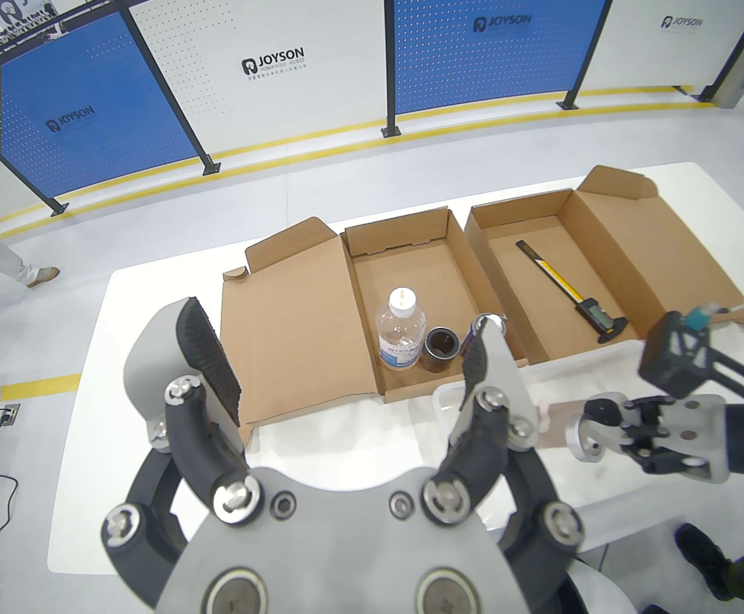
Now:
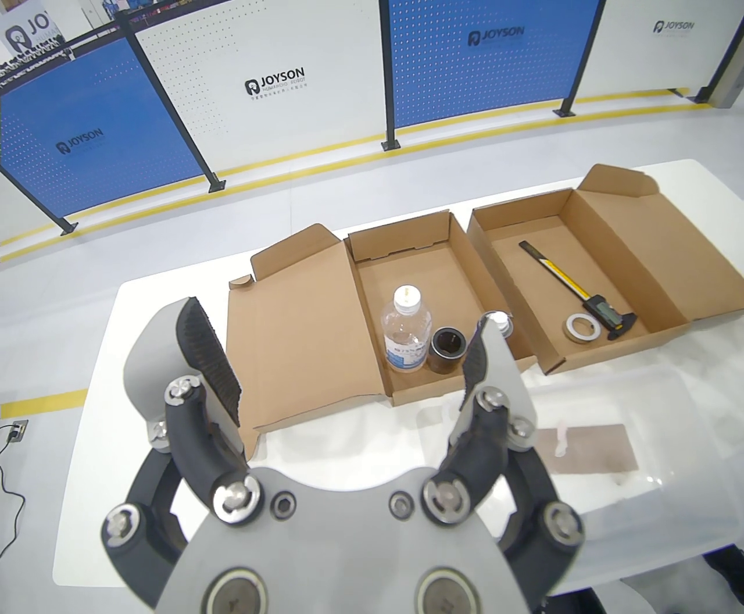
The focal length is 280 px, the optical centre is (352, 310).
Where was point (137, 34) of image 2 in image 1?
[131, 8]
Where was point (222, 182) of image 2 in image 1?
[217, 165]
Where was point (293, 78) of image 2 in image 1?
[292, 58]
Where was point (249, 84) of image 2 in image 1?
[246, 63]
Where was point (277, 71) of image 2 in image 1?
[276, 50]
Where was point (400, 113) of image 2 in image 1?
[401, 99]
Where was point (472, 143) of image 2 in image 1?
[474, 133]
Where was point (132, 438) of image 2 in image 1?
[125, 428]
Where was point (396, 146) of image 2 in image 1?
[397, 133]
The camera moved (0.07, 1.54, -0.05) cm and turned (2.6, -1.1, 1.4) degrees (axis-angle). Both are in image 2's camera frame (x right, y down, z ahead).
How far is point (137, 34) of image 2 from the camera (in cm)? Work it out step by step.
In image 1: (131, 8)
Lens distortion: too large to triangulate
Estimated depth ≈ 146.1 cm
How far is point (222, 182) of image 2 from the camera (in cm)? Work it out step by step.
In image 1: (217, 165)
Lens distortion: small
Without the rotation = (217, 165) rotated by (-2.6, 1.1, -1.4) degrees = (223, 185)
Parallax in y = 185 - 182 = 3 px, too small to triangulate
Estimated depth ≈ 231.8 cm
